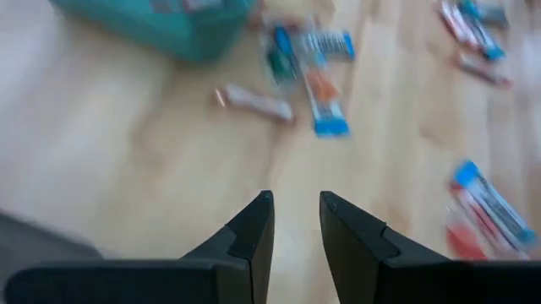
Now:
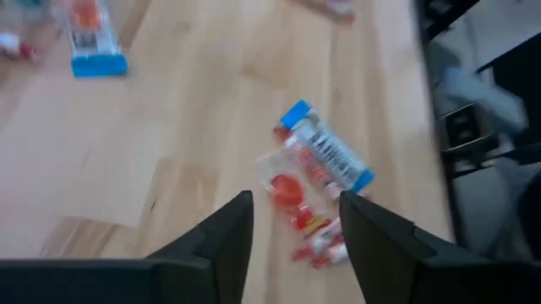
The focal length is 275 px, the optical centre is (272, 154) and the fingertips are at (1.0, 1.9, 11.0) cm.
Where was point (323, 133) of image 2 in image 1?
[487, 190]
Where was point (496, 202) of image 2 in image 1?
out of view
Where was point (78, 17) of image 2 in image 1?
[320, 90]
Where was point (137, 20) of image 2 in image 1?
[347, 90]
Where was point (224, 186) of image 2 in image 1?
[415, 226]
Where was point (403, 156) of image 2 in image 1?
out of view
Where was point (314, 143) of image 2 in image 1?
[481, 197]
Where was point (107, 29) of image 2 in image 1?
[335, 100]
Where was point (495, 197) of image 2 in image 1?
out of view
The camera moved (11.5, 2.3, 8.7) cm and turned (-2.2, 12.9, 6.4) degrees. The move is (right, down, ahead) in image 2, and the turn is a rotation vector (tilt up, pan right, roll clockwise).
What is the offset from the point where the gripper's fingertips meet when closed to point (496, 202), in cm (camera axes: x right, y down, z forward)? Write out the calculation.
Same point in image 1: out of view, so can't triangulate
Estimated depth ≈ 27.0 cm
Right of the camera ≈ 22.3 cm
Down from the camera ≈ 4.8 cm
Offset = (right, down, depth) − fingertips = (22.3, 4.8, 27.0) − (1.0, 1.9, 11.0) = (21.3, 2.9, 16.0) cm
Would the fingertips close on that exact spot? no
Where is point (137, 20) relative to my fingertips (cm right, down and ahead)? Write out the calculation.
Same point in image 1: (347, 90)
Lens distortion: small
With the camera's turn undone = (347, 90) rotated by (2.2, -12.9, -6.4) degrees = (276, 77)
Parallax in x = 276 − 137 = 139 px
Pixels from centre = 276 − 272 = 4 px
Depth = (focal length × move right − pixels from centre × move ahead) ÷ parallax = (275 × 11.5 − 4 × 8.7) ÷ 139 = (3162.5 − 34.8) ÷ 139 = 3127.7 ÷ 139 = 22.5 cm
Right of the camera ≈ -11.2 cm
Down from the camera ≈ -11.1 cm
Offset = (right, down, depth) − fingertips = (-11.2, -11.1, 22.5) − (1.0, 1.9, 11.0) = (-12.2, -13.0, 11.5) cm
Would the fingertips close on that exact spot? no
